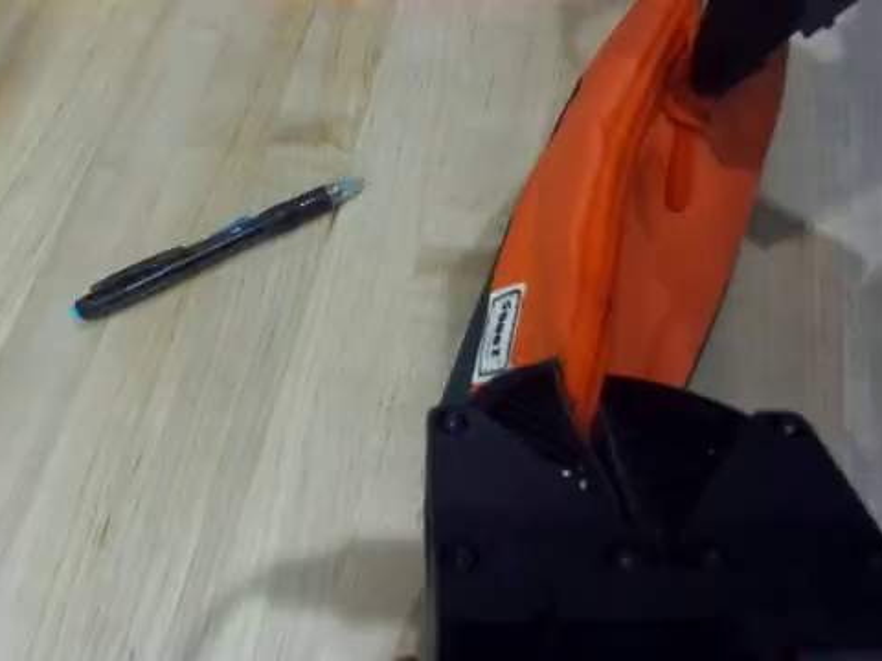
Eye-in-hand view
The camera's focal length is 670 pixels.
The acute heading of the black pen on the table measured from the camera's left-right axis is 28°.
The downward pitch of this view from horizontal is 65°.
